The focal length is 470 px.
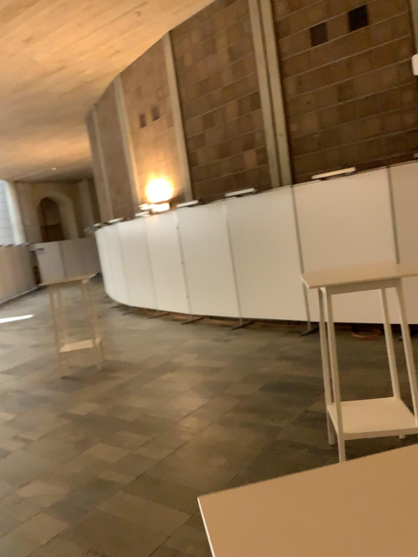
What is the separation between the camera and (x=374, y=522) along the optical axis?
1.95 ft

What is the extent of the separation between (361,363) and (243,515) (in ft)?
13.7

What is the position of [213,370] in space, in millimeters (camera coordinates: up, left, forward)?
(-1039, -57, 4984)

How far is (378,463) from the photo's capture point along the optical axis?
72 cm

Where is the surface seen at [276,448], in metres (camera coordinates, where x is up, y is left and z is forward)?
(-1.20, -0.47, 3.18)

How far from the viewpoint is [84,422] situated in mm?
4102

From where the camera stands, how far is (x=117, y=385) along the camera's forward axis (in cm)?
494

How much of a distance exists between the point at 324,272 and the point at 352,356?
87.8 inches

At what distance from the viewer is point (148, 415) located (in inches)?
159

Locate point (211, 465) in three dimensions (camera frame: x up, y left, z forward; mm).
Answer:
(-1278, -21, 3094)

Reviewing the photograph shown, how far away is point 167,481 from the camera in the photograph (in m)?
2.96

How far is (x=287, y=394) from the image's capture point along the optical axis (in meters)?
4.09

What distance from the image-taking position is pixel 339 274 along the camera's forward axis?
2816 mm

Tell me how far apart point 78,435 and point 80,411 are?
1.76ft

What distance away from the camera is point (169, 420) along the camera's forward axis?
153 inches

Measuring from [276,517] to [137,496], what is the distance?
8.17ft
